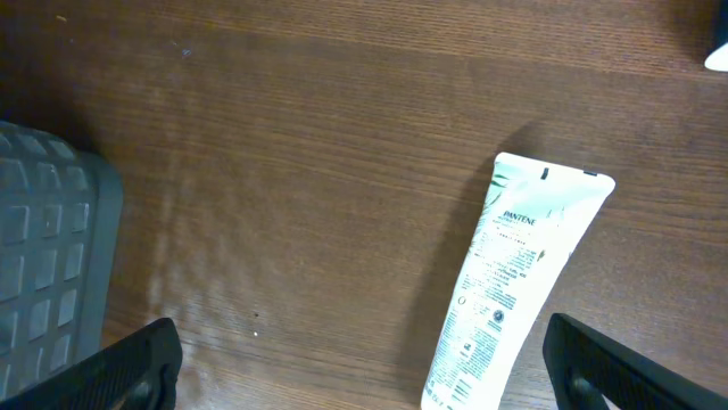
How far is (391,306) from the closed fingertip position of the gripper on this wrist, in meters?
0.20

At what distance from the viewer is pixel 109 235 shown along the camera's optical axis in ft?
1.03

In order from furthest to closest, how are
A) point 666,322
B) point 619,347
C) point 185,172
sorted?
point 185,172 → point 666,322 → point 619,347

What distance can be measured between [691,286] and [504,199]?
14.6cm

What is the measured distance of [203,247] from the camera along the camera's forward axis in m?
0.31

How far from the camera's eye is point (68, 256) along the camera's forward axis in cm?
27.1

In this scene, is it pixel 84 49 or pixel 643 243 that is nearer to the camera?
pixel 643 243

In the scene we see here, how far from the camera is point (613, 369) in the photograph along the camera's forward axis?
0.07m

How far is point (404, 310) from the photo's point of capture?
28.8cm

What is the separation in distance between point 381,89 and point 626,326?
0.25 m

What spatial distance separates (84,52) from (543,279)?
0.41 m

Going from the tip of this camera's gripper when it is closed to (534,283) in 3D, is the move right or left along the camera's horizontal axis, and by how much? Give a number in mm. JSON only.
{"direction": "right", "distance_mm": 103}

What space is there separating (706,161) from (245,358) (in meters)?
0.38

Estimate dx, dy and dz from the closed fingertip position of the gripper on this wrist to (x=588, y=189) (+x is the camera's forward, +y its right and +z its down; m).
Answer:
(0.123, 0.134, -0.043)

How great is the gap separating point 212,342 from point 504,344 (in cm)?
23.8

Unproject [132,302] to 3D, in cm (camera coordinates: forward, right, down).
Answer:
(32.8, -20.8, 8.6)

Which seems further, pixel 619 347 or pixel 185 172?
pixel 185 172

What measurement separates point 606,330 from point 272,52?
1.084 feet

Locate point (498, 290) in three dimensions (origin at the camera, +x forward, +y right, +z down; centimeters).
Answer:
(23.3, 8.5, 5.4)

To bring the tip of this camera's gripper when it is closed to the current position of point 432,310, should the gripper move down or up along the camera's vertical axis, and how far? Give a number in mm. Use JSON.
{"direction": "down", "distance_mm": 47}

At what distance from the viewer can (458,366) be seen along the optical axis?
239 mm

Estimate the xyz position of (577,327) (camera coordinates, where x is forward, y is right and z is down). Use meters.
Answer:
(0.083, 0.048, 0.027)

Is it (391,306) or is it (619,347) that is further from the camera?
(391,306)

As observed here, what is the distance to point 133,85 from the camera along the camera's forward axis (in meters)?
0.32

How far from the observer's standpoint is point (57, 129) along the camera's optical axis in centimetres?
33.5

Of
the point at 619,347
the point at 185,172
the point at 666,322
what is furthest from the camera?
the point at 185,172

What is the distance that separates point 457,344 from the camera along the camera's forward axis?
0.24m
